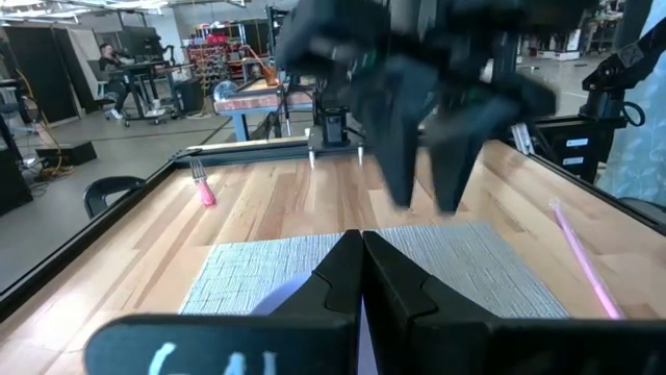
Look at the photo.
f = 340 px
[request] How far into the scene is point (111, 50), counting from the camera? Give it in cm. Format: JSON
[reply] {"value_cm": 370.2}
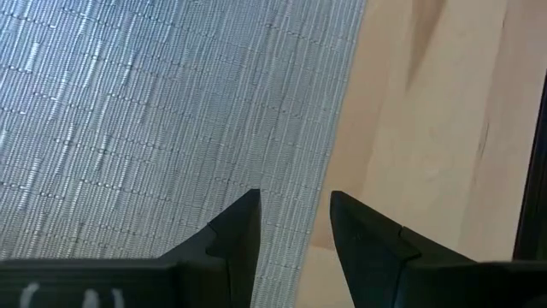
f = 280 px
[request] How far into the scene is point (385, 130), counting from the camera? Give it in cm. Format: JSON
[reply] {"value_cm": 20.8}
